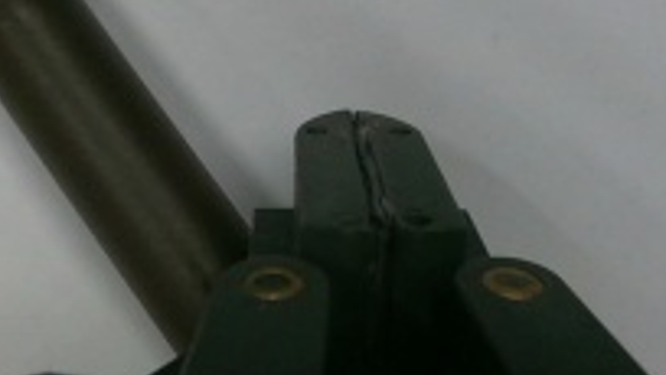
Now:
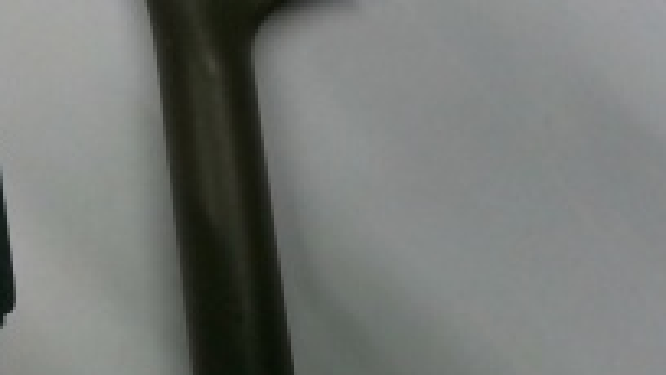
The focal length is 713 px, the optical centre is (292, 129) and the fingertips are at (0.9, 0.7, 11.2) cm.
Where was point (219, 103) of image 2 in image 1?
[56, 54]
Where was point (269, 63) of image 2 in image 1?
out of view
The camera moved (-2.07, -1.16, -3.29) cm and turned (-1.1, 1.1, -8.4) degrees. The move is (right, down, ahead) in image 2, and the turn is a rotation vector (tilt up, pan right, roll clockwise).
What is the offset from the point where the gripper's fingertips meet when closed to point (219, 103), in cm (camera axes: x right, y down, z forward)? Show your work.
In image 1: (56, 54)
Lens distortion: small
Without the rotation = (56, 54) rotated by (1.1, -1.1, 8.4) degrees = (55, 5)
Disparity in x = 55 − 219 = -164 px
Pixels from centre = 55 − 292 = -237 px
Depth = (focal length × move right − pixels from centre × move ahead) ÷ disparity = (713 × (-2.07) − (-237) × (-3.29)) ÷ (-164) = (-1475.91 − 779.73) ÷ (-164) = -2255.64 ÷ (-164) = 13.8 cm
Right of the camera = (x − centre x) × depth ÷ focal length = (219 − 292) × 13.8 ÷ 713 = -1.4 cm
Down from the camera = (y − centre y) × depth ÷ focal length = (103 − 129) × 13.8 ÷ 713 = -0.5 cm
From the fingertips = (right, down, depth) − fingertips = (-1.4, -0.5, 13.8) − (0.9, 0.7, 11.2) = (-2.3, -1.2, 2.6) cm
Between the fingers? no
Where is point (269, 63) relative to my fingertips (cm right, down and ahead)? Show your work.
In image 1: out of view, so can't triangulate
Depth by eye ≈ 14.8 cm
Right of the camera = (x − centre x) × depth ÷ focal length = (269 − 292) × 14.8 ÷ 713 = -0.5 cm
Down from the camera = (y − centre y) × depth ÷ focal length = (63 − 129) × 14.8 ÷ 713 = -1.4 cm
From the fingertips = (right, down, depth) − fingertips = (-0.5, -1.4, 14.8) − (0.9, 0.7, 11.2) = (-1.4, -2.1, 3.6) cm
Between the fingers? no
